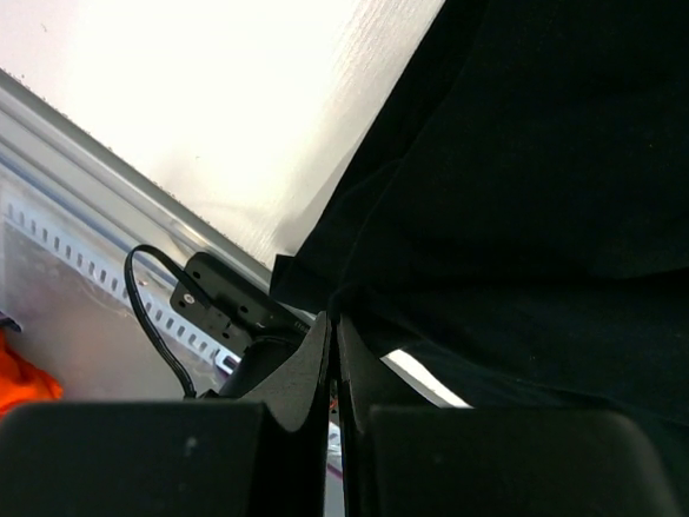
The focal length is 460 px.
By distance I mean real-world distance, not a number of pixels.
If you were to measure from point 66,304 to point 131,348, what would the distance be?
73 mm

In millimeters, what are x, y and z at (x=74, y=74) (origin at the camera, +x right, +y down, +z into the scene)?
(-156, -106, 266)

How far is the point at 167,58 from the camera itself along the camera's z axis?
237 millimetres

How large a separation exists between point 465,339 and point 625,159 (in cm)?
11.4

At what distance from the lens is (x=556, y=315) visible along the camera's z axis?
0.754 feet

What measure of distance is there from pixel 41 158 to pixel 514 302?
1.059 feet

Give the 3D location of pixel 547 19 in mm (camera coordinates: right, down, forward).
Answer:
(72, -85, 165)

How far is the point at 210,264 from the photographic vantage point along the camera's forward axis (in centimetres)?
31.5

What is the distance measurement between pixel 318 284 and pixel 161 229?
12.3cm

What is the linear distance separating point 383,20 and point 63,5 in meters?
0.175

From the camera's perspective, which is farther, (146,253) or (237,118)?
(146,253)

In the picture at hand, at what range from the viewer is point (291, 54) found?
0.696 feet

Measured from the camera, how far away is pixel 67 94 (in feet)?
0.911

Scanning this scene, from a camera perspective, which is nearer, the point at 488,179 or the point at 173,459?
the point at 173,459

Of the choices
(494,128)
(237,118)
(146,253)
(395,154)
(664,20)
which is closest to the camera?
(664,20)

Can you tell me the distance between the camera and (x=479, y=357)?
250 mm

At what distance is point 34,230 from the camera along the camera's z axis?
37.4cm

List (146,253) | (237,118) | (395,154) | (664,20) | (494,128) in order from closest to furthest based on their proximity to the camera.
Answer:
(664,20) → (494,128) → (395,154) → (237,118) → (146,253)

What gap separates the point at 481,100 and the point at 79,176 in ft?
0.883

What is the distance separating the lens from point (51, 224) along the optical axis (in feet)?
1.183

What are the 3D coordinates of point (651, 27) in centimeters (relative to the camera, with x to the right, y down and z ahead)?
(10.4, -7.8, 15.7)

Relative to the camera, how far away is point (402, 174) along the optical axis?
0.218m
